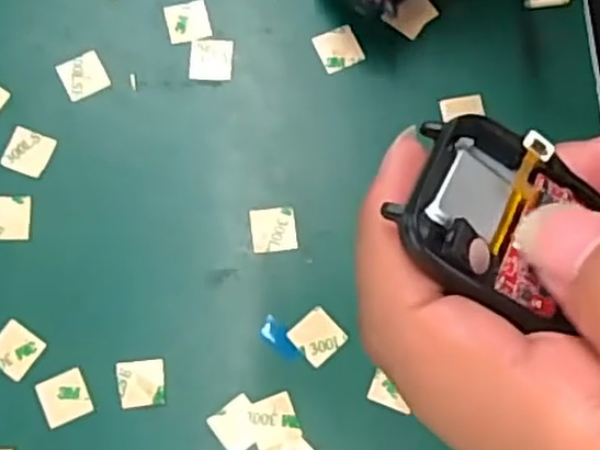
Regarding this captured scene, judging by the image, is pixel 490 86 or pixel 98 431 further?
pixel 490 86

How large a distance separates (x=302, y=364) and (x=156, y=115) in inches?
4.08

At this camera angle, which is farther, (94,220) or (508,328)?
(94,220)

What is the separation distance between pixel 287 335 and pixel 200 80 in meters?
0.098

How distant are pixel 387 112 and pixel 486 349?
0.154 m

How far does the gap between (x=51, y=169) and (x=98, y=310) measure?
0.054 m

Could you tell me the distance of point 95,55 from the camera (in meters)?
0.284

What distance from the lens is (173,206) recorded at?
27.3cm

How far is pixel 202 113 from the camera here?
0.279 meters

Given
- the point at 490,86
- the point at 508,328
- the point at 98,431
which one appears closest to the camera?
the point at 508,328

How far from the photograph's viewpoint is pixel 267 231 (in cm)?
26.9

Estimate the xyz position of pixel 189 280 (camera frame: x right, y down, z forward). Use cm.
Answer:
(-3.8, 1.9, 26.6)

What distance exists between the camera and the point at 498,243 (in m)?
0.158

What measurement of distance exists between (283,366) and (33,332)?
86mm

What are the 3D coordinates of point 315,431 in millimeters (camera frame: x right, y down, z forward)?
(5, 69, 255)

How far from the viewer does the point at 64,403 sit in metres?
0.257

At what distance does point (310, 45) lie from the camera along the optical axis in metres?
0.284

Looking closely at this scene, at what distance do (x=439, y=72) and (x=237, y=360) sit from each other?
0.418ft

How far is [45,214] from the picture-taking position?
27.2cm

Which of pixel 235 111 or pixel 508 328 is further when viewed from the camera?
pixel 235 111

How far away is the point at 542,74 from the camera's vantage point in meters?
0.282

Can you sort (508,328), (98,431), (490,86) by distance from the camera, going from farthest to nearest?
1. (490,86)
2. (98,431)
3. (508,328)

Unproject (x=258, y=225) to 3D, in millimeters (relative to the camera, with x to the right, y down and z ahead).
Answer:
(-15, 0, 269)
